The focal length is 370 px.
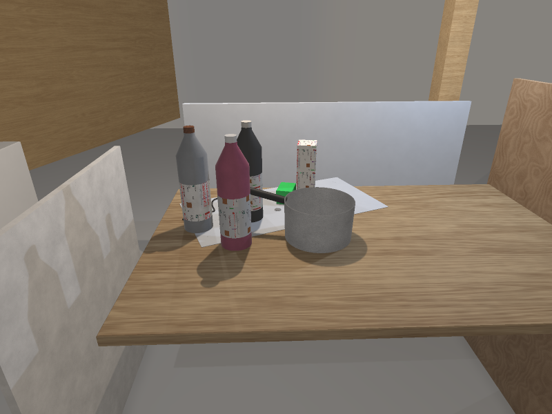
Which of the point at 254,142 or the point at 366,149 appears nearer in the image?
the point at 254,142

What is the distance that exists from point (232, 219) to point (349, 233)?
1.073ft

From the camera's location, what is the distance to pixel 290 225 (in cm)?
101.3

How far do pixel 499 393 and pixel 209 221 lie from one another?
4.234 ft

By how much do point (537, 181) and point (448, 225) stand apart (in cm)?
35.9

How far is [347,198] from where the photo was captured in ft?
3.541

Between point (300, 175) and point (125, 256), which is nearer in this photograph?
point (300, 175)

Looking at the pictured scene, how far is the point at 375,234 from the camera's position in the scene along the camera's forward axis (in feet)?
3.591

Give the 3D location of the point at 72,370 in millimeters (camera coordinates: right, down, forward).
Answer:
(-557, 448, 1002)

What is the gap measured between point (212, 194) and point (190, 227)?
0.305 m

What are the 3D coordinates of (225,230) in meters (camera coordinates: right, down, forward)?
(-0.135, 0.062, 0.988)

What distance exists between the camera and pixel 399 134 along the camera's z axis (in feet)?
5.459

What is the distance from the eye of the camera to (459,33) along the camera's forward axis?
190.4cm

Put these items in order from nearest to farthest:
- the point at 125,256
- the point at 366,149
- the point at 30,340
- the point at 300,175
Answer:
1. the point at 30,340
2. the point at 300,175
3. the point at 125,256
4. the point at 366,149

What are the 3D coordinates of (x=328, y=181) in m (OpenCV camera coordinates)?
(0.215, -0.102, 1.491)

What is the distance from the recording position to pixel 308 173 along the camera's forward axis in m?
1.286

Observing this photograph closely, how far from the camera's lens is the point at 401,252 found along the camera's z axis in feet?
3.279

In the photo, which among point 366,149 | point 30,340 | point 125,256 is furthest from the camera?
point 366,149

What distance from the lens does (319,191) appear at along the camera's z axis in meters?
1.129

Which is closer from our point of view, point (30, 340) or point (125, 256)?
point (30, 340)

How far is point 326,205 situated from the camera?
114.2cm

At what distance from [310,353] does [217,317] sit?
0.951 m

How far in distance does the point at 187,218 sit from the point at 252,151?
0.277 metres
